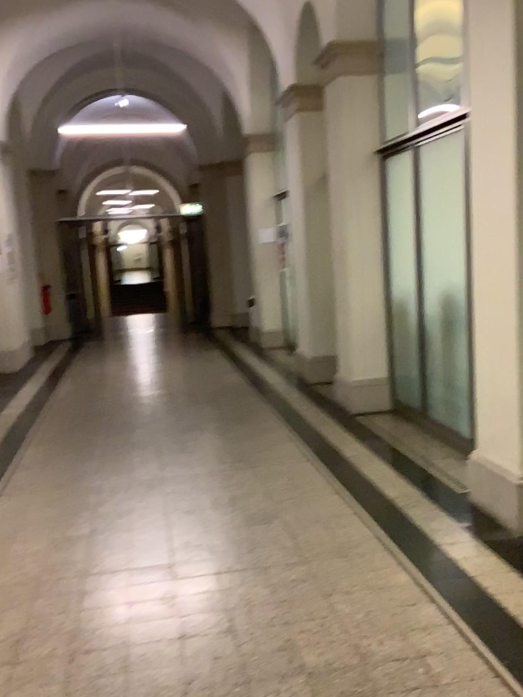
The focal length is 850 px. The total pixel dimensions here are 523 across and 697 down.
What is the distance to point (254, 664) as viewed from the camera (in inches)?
116

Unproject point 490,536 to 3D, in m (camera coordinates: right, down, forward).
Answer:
(1.10, 0.90, 4.01)

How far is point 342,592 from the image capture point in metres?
3.51

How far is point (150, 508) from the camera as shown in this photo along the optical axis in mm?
4806

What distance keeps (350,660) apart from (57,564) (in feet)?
5.54

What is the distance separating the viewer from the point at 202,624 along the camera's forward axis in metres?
3.28

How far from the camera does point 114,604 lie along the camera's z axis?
3533mm

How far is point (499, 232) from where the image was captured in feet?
13.8

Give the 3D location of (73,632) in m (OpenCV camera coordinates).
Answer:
(-0.72, 1.10, 3.31)

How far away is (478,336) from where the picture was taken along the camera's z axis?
455 cm

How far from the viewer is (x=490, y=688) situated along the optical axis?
8.73 feet

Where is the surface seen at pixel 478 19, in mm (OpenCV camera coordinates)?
(1080, -1632, 4221)

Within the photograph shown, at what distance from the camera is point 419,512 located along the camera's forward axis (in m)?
4.43
